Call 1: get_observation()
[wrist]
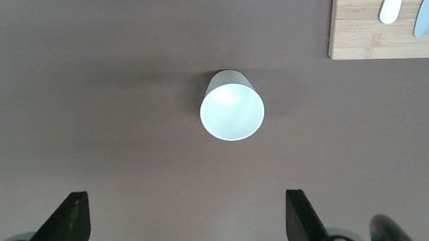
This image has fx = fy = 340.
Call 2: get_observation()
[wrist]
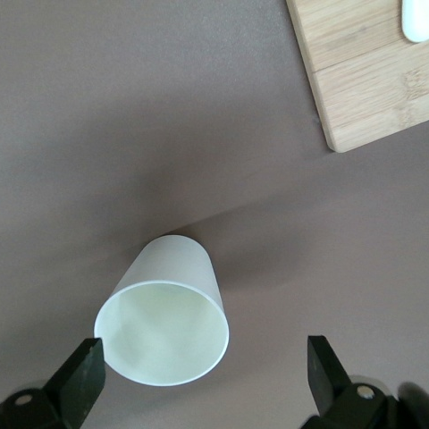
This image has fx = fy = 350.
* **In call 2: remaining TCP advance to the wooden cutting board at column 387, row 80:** 0.07 m
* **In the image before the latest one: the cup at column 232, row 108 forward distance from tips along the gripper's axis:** 0.30 m
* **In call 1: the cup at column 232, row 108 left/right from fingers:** right by 0.05 m
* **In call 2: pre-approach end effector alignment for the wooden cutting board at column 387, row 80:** right by 0.11 m, then up by 0.14 m
